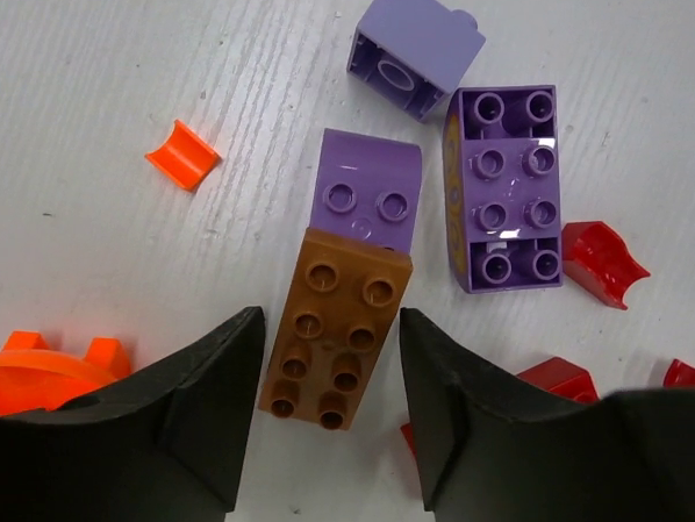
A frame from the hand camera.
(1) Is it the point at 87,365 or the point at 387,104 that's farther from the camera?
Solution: the point at 387,104
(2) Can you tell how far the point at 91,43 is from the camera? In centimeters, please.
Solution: 14.5 cm
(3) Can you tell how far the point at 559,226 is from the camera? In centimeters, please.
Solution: 14.1 cm
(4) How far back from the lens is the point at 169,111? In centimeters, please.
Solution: 14.8 cm
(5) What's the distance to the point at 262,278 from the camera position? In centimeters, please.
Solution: 15.4 cm
